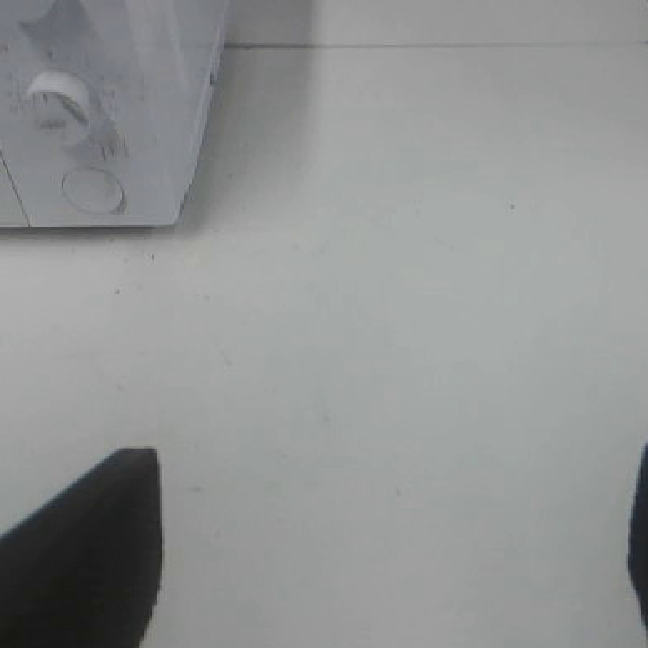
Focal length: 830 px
- How far must the end effector move forward until its tips are level with the round button seen at (94, 191) in inches? Return JSON.
- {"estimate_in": 15.8}
- Is the fingertip distance to the microwave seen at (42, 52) shorter than 9 inches? Return JSON.
- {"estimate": false}
- Is the round button seen at (94, 191) located on the left relative to the gripper in this image? Return JSON.
- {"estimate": true}
